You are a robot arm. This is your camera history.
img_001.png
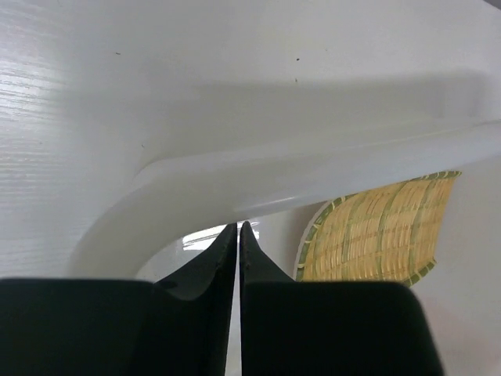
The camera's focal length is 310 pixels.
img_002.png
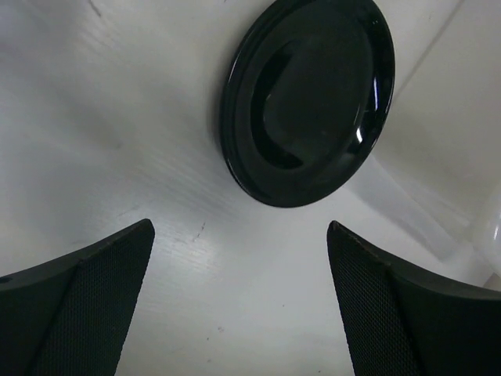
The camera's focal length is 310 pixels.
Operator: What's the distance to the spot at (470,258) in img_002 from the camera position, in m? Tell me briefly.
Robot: Close to 0.585 metres.
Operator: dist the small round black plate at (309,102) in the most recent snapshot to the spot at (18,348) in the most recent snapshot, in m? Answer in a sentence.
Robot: They're about 0.194 metres apart.
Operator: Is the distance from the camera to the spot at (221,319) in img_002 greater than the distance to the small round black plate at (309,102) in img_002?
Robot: Yes.
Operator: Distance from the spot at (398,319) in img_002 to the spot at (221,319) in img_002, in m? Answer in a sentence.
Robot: The distance is about 0.224 metres.
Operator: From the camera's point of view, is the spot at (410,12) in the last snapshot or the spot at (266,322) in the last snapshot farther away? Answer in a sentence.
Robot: The spot at (266,322) in the last snapshot is more distant.
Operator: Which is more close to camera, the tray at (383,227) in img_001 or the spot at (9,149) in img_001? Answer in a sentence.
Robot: The spot at (9,149) in img_001 is closest.
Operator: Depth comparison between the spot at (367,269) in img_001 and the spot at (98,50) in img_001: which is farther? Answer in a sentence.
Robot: The spot at (367,269) in img_001 is farther.
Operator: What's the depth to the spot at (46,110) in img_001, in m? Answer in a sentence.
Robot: It's about 0.160 metres away.
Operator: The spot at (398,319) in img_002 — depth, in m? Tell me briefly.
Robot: Estimated at 0.077 metres.
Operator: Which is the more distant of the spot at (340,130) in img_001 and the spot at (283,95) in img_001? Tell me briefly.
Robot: The spot at (340,130) in img_001.
